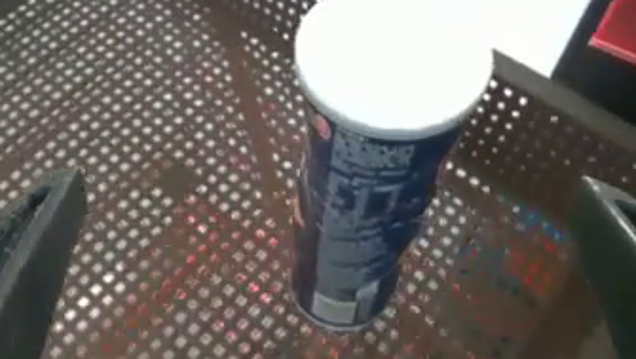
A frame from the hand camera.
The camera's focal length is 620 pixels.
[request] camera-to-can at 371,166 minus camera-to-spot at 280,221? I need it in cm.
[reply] -19.2
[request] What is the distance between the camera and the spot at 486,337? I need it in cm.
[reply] 40.0
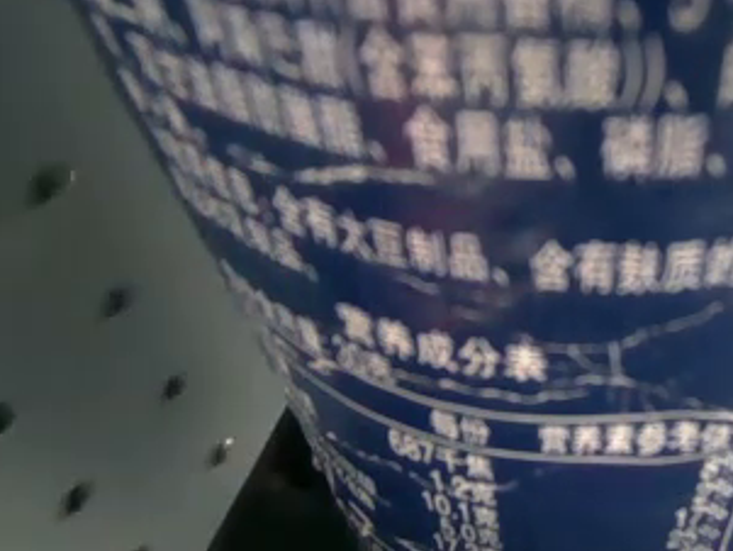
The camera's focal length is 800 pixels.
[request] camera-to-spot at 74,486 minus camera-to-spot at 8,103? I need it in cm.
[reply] 2.9
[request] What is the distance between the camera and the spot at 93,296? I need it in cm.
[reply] 12.9
